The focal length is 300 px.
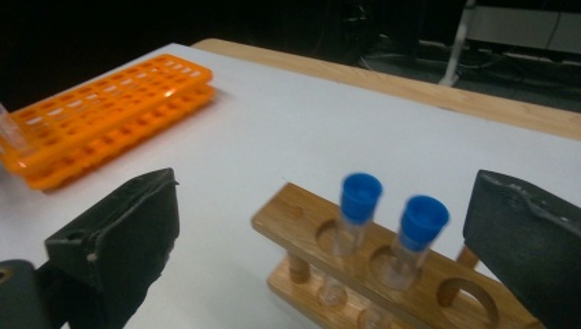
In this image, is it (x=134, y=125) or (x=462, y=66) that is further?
(x=462, y=66)

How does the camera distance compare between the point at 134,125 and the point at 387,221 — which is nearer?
the point at 387,221

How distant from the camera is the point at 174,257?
0.810 ft

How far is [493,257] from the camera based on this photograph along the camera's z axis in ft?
0.260

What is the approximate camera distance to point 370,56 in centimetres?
198.5

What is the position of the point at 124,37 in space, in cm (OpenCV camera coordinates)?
(-63.2, -48.2, 112.7)

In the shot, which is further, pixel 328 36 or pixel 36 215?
pixel 328 36

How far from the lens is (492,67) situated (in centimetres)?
172.2

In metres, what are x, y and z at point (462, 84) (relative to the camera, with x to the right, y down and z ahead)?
(0.946, -0.438, 1.623)

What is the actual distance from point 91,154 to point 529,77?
6.707 feet

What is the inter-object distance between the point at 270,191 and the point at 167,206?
220 mm

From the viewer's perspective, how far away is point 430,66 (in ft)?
5.968

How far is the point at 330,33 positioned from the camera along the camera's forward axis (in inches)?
61.89

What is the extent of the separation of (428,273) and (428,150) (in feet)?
0.712

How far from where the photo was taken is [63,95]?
1.250 feet

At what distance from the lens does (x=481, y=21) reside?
4.593 ft

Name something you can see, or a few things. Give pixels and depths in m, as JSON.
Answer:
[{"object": "small wooden tube stand", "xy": [382, 273], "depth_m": 0.133}]

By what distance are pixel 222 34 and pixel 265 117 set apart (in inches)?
55.36
